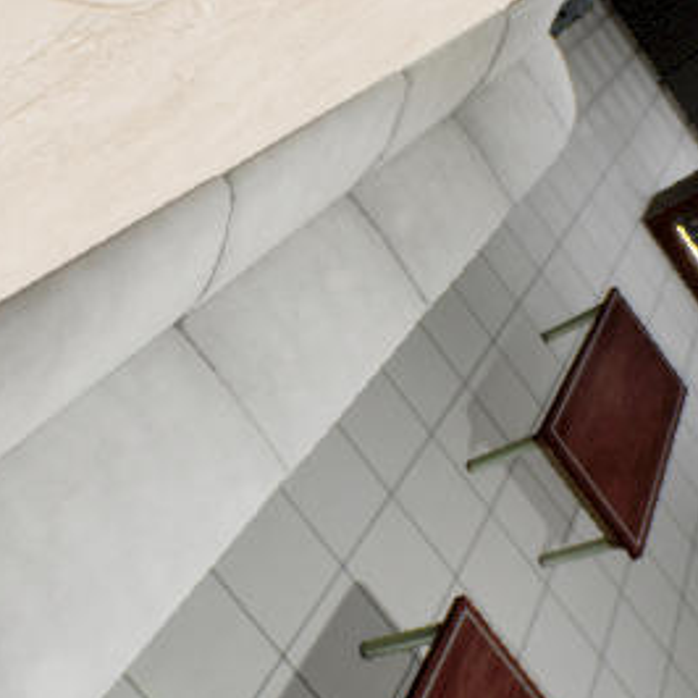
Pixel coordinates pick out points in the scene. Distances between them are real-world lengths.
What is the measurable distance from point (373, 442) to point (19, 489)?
2137mm

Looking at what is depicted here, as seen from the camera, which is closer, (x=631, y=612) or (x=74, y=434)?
(x=74, y=434)

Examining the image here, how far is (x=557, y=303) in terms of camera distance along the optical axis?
5742 mm

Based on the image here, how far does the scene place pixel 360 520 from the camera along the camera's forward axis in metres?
3.60

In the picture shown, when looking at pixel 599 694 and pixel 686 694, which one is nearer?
pixel 599 694

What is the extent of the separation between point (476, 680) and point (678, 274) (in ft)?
17.9

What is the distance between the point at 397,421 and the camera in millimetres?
4055

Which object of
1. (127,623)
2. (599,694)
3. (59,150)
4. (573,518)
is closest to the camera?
(59,150)

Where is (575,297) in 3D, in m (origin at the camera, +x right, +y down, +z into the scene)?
(1.56, -0.34, 5.97)

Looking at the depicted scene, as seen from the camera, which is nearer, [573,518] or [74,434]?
[74,434]

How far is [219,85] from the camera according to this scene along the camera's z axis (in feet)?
5.51

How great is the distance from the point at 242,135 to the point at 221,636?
1.69 meters

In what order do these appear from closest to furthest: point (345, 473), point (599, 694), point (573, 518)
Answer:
point (345, 473)
point (599, 694)
point (573, 518)

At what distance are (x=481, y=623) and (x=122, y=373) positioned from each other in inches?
64.0

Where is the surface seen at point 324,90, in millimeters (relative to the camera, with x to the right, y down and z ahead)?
(-92, -865, 2860)

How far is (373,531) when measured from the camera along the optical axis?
3.63 meters

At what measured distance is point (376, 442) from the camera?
3.89 meters

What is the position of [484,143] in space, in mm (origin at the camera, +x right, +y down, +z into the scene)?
(694, -1068, 4484)

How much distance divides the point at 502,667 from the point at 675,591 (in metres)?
2.66

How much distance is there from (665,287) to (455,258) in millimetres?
4030

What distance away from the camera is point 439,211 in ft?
12.6

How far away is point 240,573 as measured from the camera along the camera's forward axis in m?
3.05

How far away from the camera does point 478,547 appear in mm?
4087
